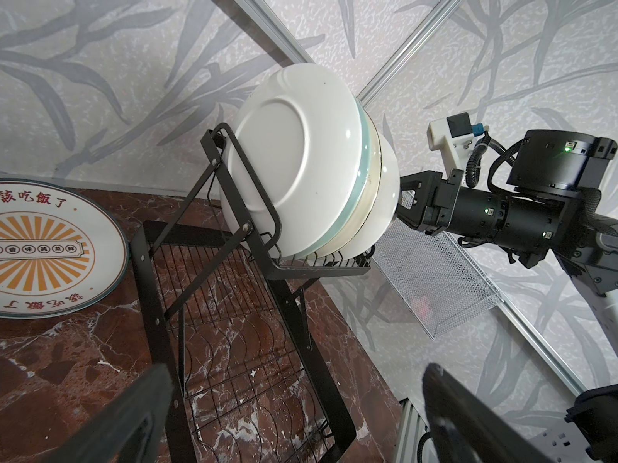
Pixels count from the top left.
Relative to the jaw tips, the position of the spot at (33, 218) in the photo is higher.
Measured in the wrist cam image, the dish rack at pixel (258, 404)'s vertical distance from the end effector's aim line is 34.4 centimetres down.
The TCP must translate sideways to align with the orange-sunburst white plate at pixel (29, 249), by 34.0 centimetres left.
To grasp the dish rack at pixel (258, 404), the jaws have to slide left.
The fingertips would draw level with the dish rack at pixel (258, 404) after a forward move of 20.3 centimetres.
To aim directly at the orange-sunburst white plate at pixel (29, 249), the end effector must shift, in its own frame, down.
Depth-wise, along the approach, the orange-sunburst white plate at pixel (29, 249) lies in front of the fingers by 23.0 centimetres.
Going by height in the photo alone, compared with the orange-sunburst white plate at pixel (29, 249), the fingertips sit lower.
